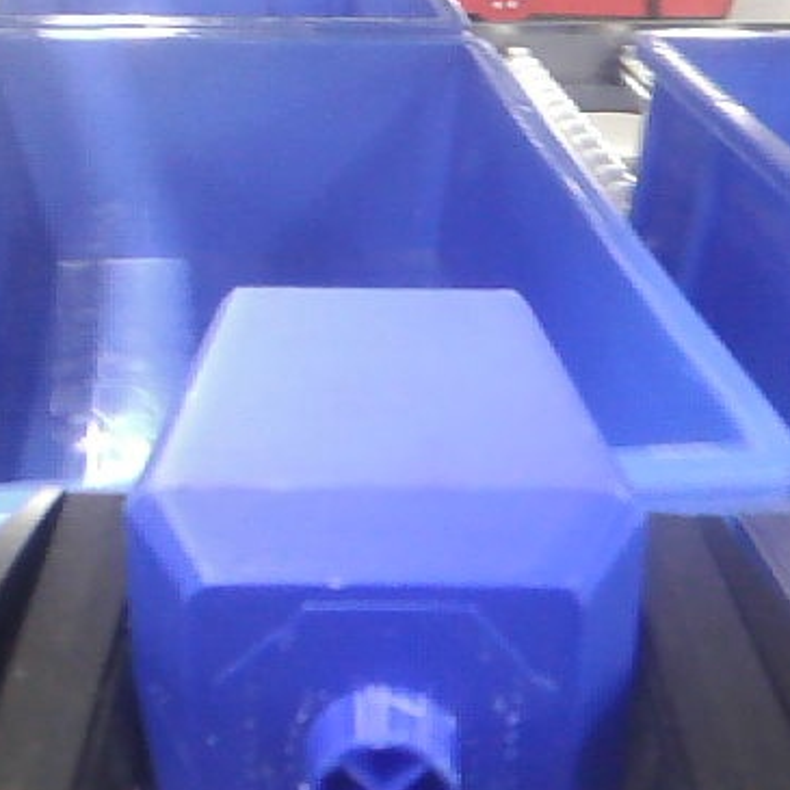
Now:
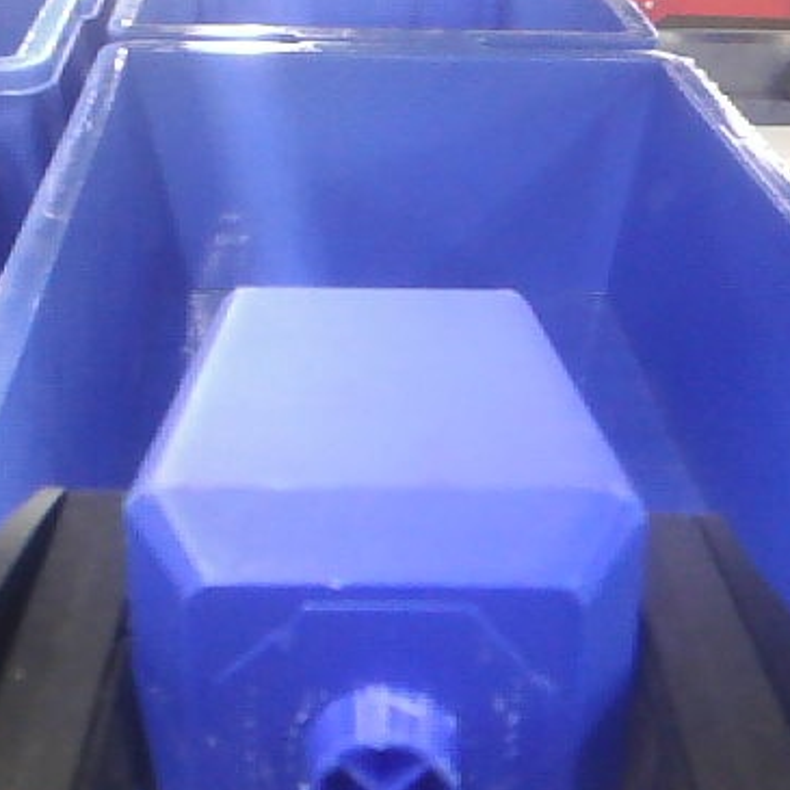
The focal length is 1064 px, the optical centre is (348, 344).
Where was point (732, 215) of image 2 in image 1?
[519, 171]
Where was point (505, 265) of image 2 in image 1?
[348, 228]
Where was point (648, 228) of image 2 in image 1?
[463, 190]
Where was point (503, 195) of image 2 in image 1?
[338, 166]
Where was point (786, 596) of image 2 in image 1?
hidden
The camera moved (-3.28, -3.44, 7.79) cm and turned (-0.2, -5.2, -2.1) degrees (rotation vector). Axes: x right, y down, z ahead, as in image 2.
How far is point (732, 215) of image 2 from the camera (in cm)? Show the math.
Match in image 1: (519, 171)
Lens distortion: small
Corrected for the turn = (519, 171) rotated by (0.2, 5.2, 2.1) degrees = (626, 172)
Parallax in x = 626 - 732 = -106 px
Pixels from centre = 626 - 348 = 278 px
Depth = (focal length · move right - pixels from centre · move ahead) / parallax = (1064 · (-3.28) - 278 · 7.79) / (-106) = (-3489.92 - 2165.62) / (-106) = -5655.54 / (-106) = 53.4 cm
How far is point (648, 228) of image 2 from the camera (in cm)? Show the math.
Match in image 1: (463, 190)
Lens distortion: small
Corrected for the turn = (463, 190) rotated by (0.2, 5.2, 2.1) degrees = (568, 190)
Parallax in x = 568 - 648 = -80 px
Pixels from centre = 568 - 348 = 220 px
Depth = (focal length · move right - pixels from centre · move ahead) / parallax = (1064 · (-3.28) - 220 · 7.79) / (-80) = (-3489.92 - 1713.8) / (-80) = -5203.72 / (-80) = 65.0 cm
